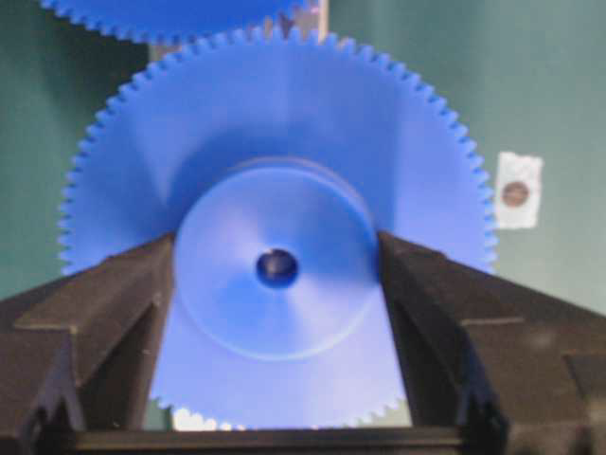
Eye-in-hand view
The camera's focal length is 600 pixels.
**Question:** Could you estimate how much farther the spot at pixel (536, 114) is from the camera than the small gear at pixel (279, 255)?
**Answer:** 7.6 centimeters

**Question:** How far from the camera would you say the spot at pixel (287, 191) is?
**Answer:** 15.5 centimeters

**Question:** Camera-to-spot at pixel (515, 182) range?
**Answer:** 25.1 centimeters

